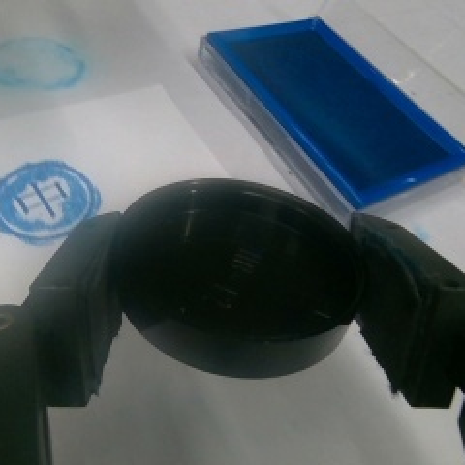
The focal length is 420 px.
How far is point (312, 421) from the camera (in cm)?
13.8
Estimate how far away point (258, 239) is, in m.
0.093
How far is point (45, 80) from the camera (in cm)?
21.3
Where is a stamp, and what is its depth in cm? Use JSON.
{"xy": [45, 198], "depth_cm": 17.1}
